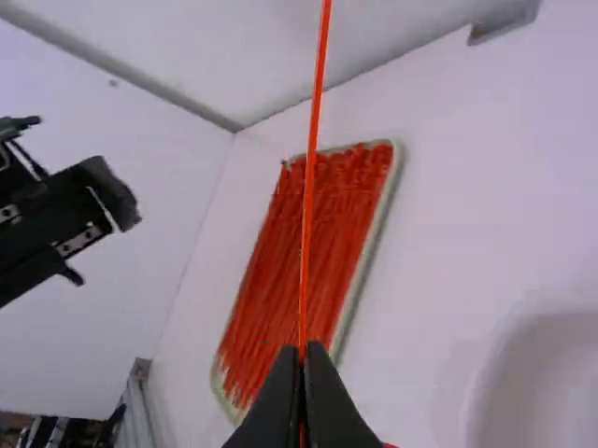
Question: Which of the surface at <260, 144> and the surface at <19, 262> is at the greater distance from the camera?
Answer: The surface at <260, 144>.

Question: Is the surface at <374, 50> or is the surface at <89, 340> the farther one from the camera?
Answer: The surface at <89, 340>.

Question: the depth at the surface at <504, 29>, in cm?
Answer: 32.1 cm.

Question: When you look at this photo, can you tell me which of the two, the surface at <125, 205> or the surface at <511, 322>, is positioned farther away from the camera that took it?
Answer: The surface at <125, 205>.

